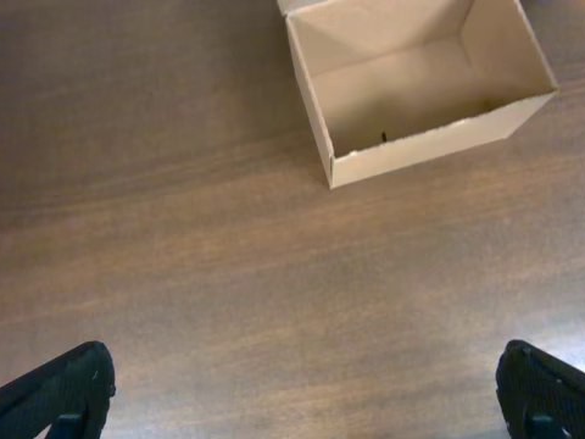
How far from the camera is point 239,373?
1.276 feet

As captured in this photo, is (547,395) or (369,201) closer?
(547,395)

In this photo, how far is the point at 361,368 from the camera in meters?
0.38

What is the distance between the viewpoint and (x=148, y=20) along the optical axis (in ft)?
1.56

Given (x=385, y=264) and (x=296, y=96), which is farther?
(x=296, y=96)

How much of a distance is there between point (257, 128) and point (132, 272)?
0.663 feet

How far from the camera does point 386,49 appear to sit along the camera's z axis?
16.67 inches

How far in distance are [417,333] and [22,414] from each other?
36.0cm

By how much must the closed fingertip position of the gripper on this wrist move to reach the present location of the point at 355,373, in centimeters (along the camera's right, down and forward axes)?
(5.7, 11.4, 28.2)

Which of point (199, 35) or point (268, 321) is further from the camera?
point (199, 35)

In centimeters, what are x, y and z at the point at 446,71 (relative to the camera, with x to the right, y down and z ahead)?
(16.9, -16.2, 42.4)

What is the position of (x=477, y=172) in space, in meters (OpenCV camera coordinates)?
(0.191, -0.049, 0.401)

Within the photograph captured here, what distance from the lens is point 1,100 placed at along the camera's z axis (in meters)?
0.48

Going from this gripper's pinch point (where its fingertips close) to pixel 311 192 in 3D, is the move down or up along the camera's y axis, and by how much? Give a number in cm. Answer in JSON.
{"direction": "up", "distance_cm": 6.3}

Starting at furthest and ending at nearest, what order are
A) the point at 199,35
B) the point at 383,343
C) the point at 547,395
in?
the point at 199,35 → the point at 383,343 → the point at 547,395

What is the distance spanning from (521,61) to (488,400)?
0.31 metres

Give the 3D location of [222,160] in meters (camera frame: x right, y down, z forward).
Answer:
(-0.075, -0.064, 0.432)

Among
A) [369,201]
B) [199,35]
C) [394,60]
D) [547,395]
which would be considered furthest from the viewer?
[199,35]

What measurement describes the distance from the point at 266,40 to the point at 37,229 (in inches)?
12.95

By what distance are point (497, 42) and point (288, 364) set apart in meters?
0.36

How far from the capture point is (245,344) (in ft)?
1.29

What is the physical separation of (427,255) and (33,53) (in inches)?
20.17

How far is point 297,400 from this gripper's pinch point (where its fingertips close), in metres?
0.32

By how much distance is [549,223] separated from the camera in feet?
1.26

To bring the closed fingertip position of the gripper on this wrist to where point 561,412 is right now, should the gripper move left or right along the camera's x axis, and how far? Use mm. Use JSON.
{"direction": "right", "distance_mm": 47}

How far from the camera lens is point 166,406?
39.0 centimetres

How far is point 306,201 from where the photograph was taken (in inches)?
16.30
